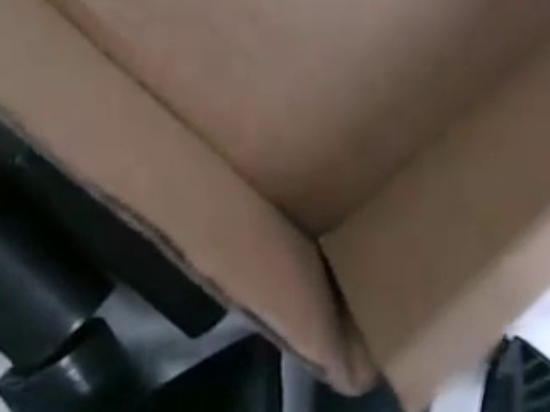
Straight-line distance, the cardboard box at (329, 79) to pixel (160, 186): four centimetres.
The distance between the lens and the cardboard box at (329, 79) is twelve centimetres.
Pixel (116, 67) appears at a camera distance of twelve centimetres.
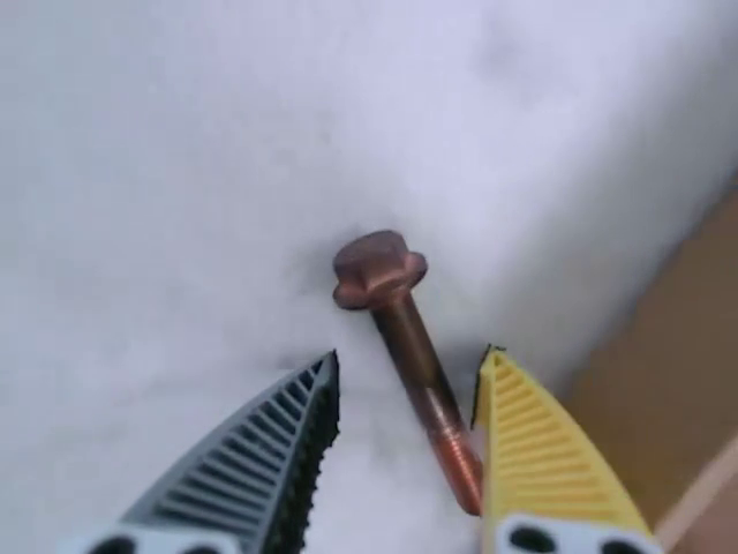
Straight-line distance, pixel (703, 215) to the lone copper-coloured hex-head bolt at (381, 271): nine centimetres.
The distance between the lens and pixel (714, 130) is thirteen centimetres.
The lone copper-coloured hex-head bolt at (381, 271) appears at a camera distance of twelve centimetres.
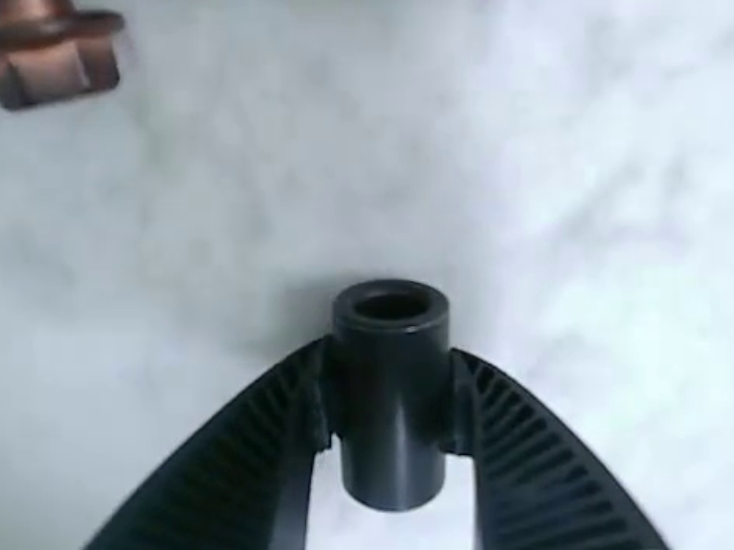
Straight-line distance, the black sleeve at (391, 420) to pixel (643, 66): seven centimetres.
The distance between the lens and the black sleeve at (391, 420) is twelve centimetres.
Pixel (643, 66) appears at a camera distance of twelve centimetres.
